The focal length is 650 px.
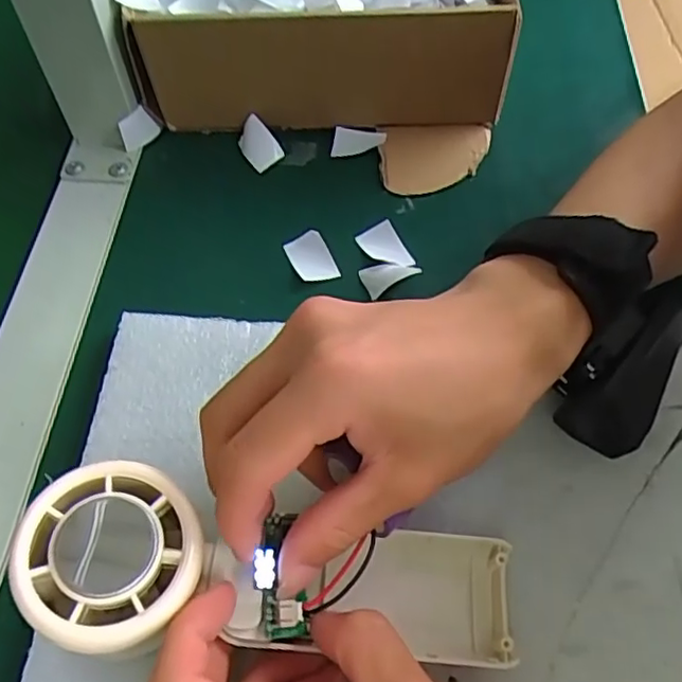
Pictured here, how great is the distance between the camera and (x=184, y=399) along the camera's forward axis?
28.2cm

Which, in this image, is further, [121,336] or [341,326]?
[121,336]

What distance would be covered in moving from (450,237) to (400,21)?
11.0cm

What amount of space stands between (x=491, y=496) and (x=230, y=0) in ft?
0.92

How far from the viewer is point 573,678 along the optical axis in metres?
0.23

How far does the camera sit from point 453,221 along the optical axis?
34.4 centimetres

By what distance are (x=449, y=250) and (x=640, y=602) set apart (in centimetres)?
17.8

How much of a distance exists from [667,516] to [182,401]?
205 millimetres

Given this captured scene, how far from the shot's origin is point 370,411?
0.606ft

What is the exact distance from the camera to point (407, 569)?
23.7cm

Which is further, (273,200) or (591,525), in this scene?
(273,200)

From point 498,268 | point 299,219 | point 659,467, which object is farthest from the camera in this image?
point 299,219

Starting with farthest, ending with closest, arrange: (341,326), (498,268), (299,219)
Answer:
(299,219)
(498,268)
(341,326)

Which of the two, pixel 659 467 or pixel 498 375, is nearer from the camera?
pixel 498 375

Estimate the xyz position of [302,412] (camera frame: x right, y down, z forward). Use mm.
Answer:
(-11, 20, 181)

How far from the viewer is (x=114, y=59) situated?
1.100ft

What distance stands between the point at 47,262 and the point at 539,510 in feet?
0.90

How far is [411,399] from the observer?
0.19m

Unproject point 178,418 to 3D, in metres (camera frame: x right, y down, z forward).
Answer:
(-0.070, 0.034, 0.278)

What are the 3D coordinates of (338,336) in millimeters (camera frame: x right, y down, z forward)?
(-1, -1, 189)

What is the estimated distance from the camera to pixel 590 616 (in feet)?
0.79

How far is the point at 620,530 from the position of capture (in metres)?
0.26
